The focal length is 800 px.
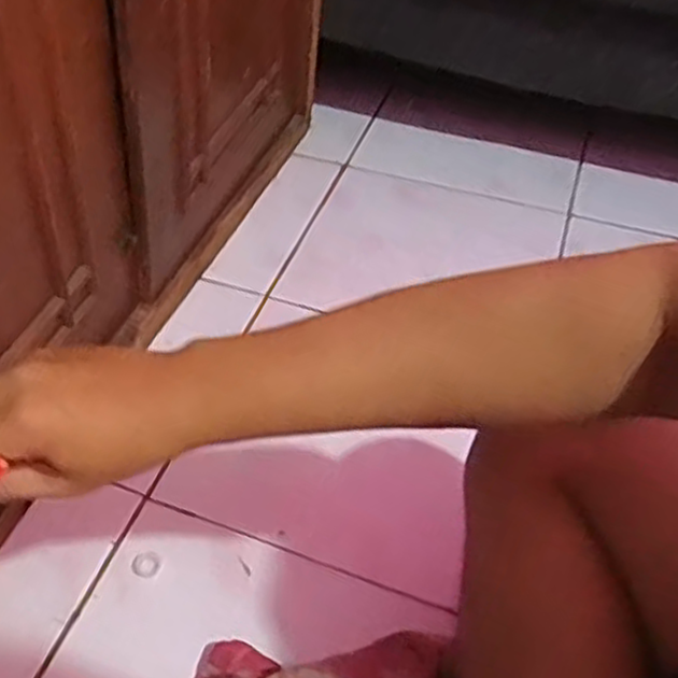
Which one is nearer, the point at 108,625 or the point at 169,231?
the point at 108,625

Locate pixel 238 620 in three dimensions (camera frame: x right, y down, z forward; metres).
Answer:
(-0.083, 0.227, 0.640)

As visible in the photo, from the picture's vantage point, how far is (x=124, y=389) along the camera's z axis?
382mm

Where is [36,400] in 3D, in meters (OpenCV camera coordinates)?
(-0.141, 0.029, 0.355)

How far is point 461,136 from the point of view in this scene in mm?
1188

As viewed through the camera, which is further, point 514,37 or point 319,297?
point 514,37

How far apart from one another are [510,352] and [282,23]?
76.3 cm

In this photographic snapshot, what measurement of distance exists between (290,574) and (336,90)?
0.746 meters

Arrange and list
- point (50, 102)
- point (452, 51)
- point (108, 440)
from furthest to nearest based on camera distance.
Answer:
point (452, 51) > point (50, 102) > point (108, 440)

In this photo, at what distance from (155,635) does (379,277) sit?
46.0cm

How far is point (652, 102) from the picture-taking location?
1012 mm

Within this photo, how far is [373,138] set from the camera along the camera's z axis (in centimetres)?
116.3

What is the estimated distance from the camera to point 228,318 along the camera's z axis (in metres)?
0.882

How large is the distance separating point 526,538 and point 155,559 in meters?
0.308

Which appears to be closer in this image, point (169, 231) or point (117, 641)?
point (117, 641)

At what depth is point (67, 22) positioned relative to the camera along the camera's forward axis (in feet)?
1.865

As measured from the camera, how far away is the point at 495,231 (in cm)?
103.8

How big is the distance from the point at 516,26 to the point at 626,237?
0.295 metres

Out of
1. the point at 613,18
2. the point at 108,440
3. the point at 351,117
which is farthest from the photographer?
the point at 351,117

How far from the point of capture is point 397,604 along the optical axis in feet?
2.178

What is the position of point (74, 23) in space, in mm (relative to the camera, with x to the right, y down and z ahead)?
(-200, -239, 577)

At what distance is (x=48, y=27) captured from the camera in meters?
0.550

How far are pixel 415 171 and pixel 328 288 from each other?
30.1 cm
